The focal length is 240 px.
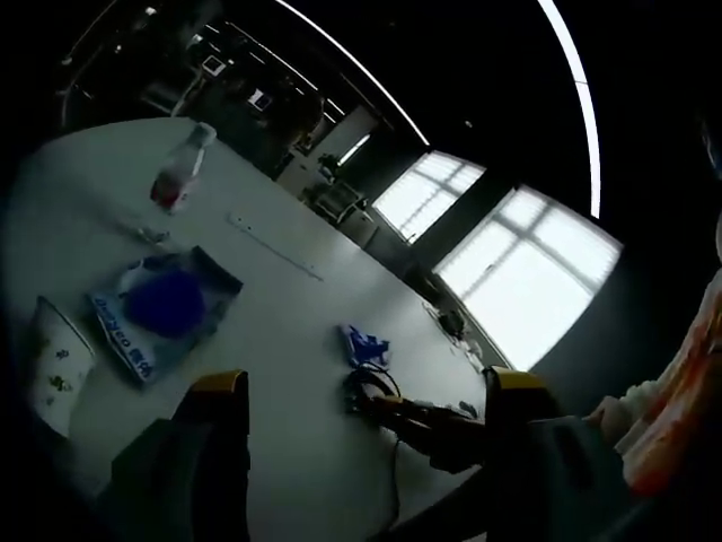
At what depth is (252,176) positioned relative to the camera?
774mm

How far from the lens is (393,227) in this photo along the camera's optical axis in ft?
13.120

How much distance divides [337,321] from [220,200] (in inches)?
15.81

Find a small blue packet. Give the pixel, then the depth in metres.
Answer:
(363, 342), 0.471 metres

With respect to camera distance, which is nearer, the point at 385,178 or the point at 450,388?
the point at 450,388

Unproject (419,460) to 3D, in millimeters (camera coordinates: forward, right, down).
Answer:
(312, 91, 341)

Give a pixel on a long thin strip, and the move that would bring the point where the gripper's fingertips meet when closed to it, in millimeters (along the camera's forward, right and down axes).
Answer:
(276,243), offset (439, -225, -112)

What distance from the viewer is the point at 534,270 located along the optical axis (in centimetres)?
212.6

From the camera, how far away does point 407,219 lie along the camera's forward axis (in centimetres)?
390.5

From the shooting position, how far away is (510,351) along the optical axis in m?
1.915

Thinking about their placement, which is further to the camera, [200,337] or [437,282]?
[437,282]

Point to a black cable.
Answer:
[396, 469]

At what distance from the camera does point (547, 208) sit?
90.06 inches

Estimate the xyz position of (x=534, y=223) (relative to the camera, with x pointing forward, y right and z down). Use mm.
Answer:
(2359, 2037, -548)

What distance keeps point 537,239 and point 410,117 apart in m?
3.169

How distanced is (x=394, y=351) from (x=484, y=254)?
251.0 centimetres

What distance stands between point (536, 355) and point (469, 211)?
2123mm

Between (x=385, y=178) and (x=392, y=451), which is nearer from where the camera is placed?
(x=392, y=451)

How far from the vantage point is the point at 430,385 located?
0.615 m

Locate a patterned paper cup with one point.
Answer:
(56,367)

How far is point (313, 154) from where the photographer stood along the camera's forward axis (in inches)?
201.72

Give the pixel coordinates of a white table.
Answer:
(282, 305)
